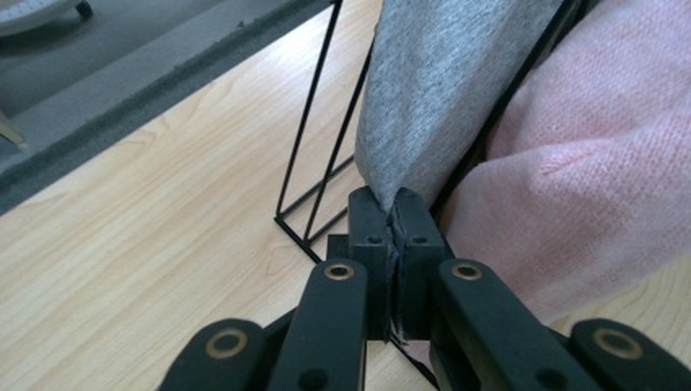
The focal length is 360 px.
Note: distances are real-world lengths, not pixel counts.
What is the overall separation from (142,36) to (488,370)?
1.59 metres

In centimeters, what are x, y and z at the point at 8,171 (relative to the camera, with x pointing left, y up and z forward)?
(97.2, 6.9, 101.2)

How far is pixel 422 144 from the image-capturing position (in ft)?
0.30

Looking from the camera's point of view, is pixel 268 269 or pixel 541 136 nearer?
pixel 541 136

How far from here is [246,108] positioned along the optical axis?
32.1cm

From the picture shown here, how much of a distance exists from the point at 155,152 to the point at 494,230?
0.932ft

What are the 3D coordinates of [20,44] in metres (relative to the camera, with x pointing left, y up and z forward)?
(1.195, 0.554, 1.292)

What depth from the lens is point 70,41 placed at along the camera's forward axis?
1296 millimetres

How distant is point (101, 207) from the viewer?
0.897 ft

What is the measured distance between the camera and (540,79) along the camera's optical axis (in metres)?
0.11

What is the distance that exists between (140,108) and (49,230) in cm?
100.6

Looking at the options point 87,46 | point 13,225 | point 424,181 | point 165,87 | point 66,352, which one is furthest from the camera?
point 87,46

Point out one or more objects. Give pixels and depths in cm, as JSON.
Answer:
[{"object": "black rack", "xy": [315, 136], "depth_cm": 30.2}]

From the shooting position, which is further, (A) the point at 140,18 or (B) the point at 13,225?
(A) the point at 140,18

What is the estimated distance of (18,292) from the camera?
24.2 centimetres

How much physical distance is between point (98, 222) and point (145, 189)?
40mm

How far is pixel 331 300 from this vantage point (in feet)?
0.21

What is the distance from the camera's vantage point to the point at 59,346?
0.731ft
